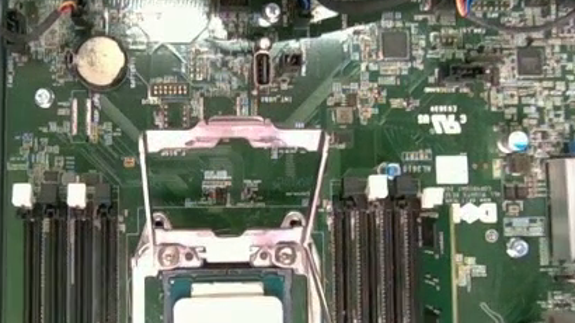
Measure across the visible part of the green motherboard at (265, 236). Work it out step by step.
Physical size ≈ 22.5 cm
Edge pixels: (5, 228), (551, 245)
Size in the image = √((551 − 5)² + (245 − 228)²) = 546 px
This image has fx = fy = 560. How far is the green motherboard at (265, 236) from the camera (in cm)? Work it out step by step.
Distance = focal length × physical size ÷ size in the image = 560 × 22.5 ÷ 546 = 23.1 cm
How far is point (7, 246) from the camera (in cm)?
22.4
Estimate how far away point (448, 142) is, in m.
0.231
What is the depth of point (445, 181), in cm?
23.0
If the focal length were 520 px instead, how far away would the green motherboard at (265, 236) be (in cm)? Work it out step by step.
Distance = focal length × physical size ÷ size in the image = 520 × 22.5 ÷ 546 = 21.4 cm
